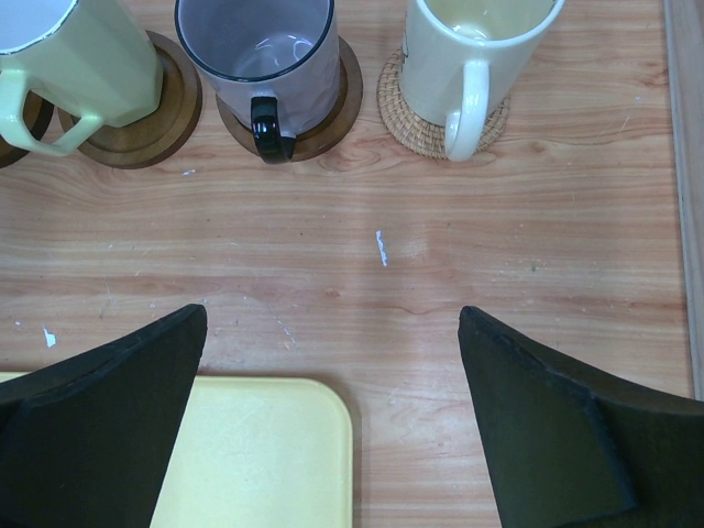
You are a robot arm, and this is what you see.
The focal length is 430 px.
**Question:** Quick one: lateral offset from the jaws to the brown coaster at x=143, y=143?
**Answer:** Left 148 mm.

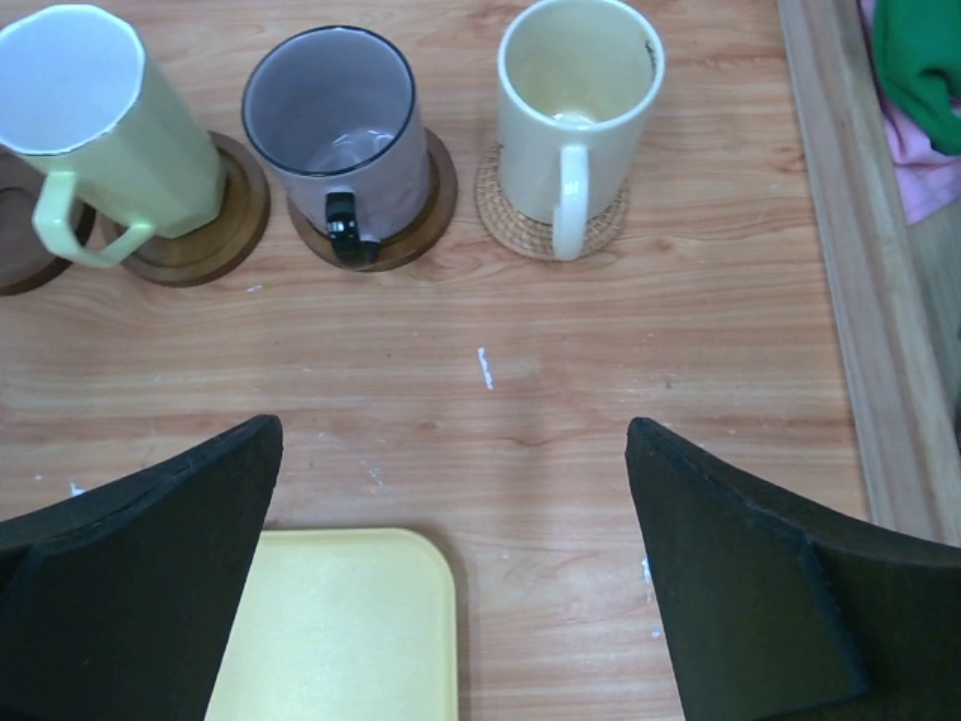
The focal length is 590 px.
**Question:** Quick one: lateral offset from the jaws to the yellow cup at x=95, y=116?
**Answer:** Left 181 mm.

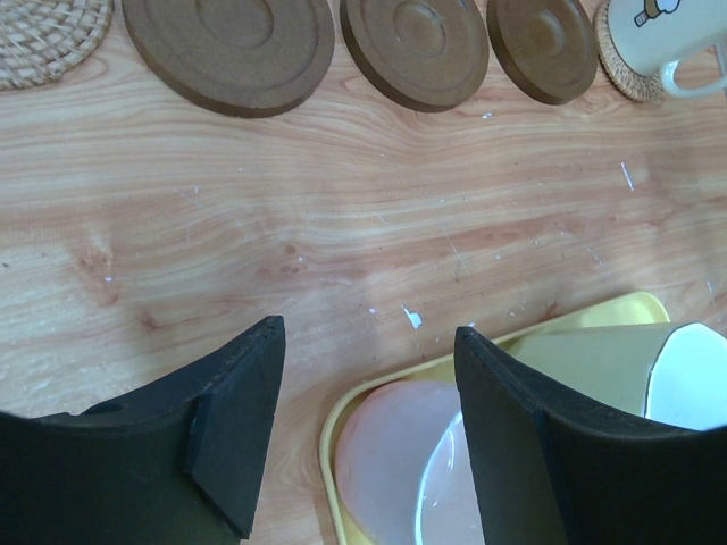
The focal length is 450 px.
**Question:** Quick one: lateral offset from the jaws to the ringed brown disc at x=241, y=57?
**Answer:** Left 71 mm.

